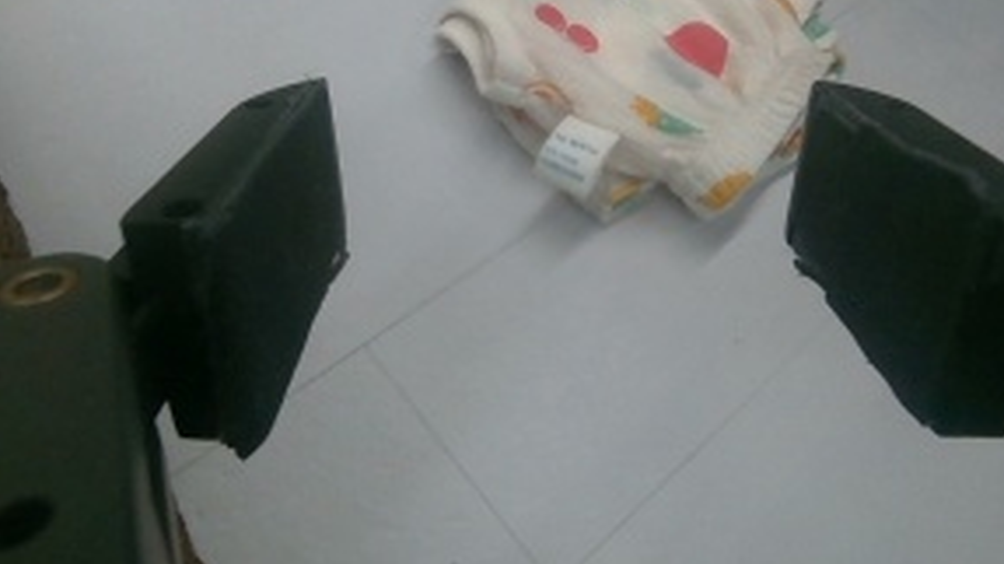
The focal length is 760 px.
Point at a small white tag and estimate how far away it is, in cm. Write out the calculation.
Position in the image: (578, 145)
Edge pixels: (557, 187), (589, 124)
Apparent size = √((589 − 557)² + (187 − 124)²) = 71 px
Real size ≈ 2.4 cm
Depth = focal length × real size ÷ apparent size = 760 × 2.4 ÷ 71 = 25.7 cm
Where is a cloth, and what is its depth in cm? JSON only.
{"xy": [624, 29], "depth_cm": 32.2}
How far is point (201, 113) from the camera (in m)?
0.287
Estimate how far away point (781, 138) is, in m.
0.281
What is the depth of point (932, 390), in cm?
8.5
